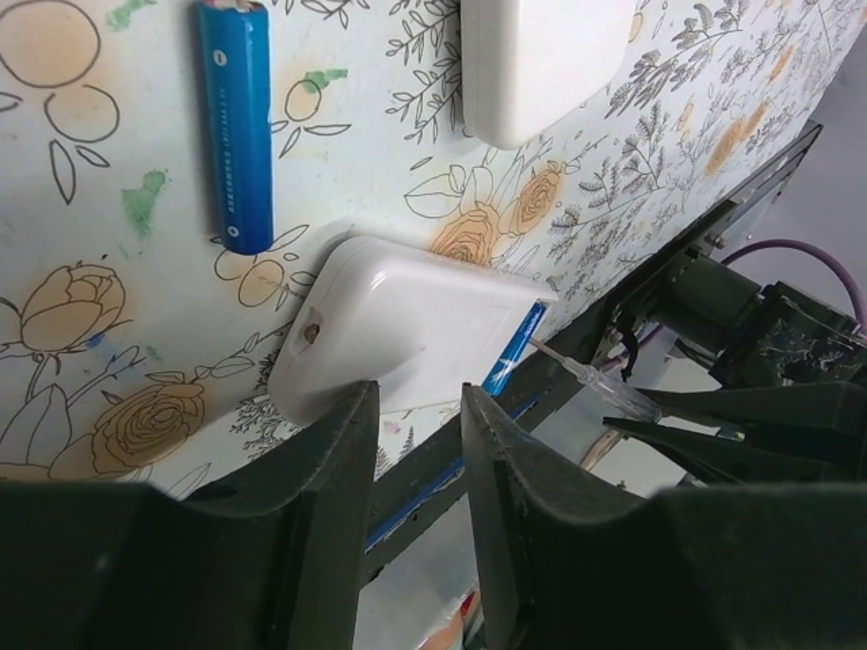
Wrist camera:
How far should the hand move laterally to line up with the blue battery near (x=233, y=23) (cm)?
2.7 cm left
